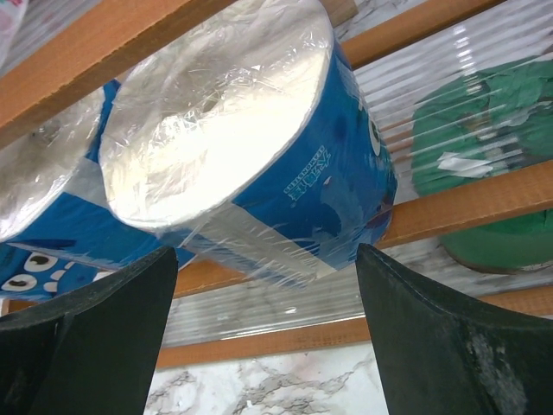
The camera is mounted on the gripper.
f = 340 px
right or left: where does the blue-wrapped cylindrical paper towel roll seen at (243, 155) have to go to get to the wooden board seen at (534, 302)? right
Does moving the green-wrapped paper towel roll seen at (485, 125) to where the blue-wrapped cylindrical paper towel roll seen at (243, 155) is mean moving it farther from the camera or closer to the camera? closer
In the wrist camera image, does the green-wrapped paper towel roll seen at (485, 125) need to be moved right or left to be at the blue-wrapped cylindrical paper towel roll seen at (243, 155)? left
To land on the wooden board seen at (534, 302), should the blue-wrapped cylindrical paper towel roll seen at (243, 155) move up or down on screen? down
